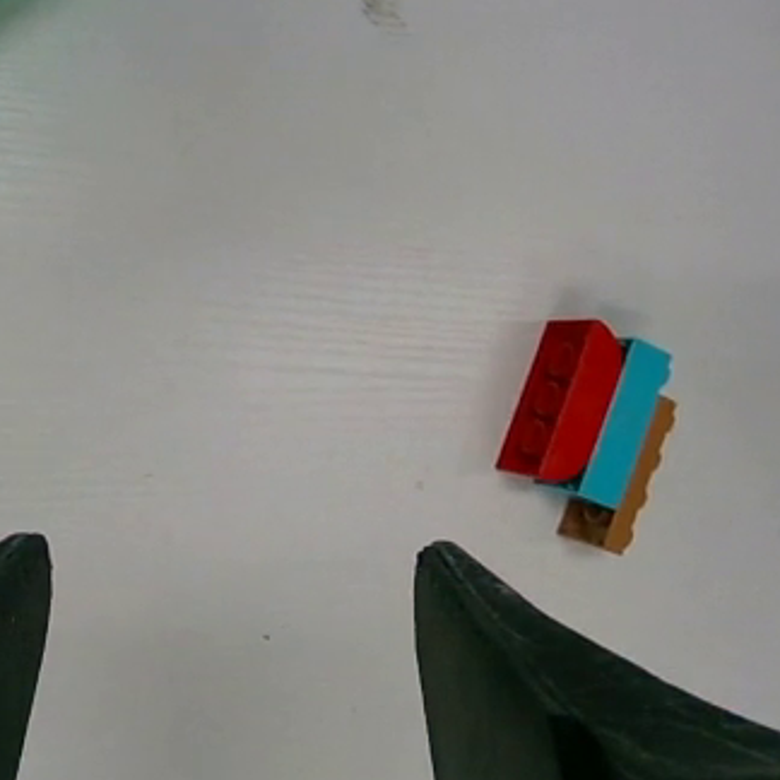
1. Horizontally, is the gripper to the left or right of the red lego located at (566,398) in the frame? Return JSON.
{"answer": "left"}
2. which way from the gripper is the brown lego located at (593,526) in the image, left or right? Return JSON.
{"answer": "right"}
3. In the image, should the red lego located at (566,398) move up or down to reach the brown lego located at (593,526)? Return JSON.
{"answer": "down"}
